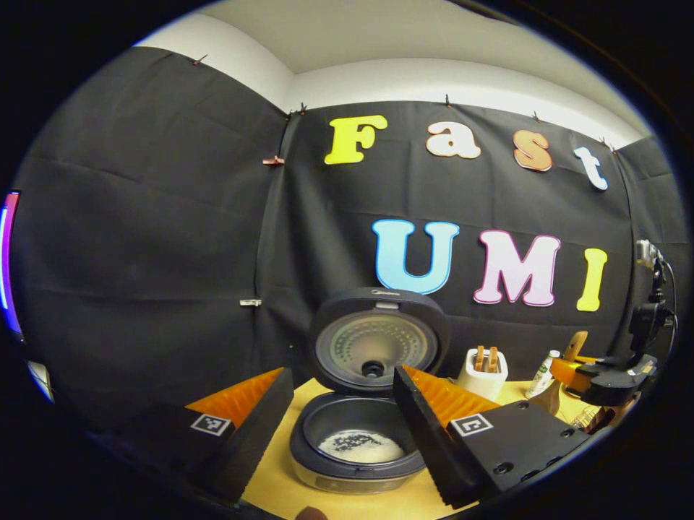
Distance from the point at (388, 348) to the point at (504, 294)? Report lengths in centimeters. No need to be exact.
From the point at (504, 294) to the point at (388, 348) it is 63 cm.
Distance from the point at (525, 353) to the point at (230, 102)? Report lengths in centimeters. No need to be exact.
From the point at (230, 102) to the point at (525, 353) it is 175 cm.
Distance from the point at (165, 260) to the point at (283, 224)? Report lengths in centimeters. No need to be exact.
From the point at (283, 224) to the point at (165, 260) it is 57 cm.
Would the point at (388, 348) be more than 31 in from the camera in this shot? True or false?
False.
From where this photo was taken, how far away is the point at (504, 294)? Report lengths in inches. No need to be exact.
From where the picture was taken, the point at (504, 294) is about 28 in away.
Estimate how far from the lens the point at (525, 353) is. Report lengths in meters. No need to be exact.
Along the camera's viewing axis, the point at (525, 353) is 0.66 m out.
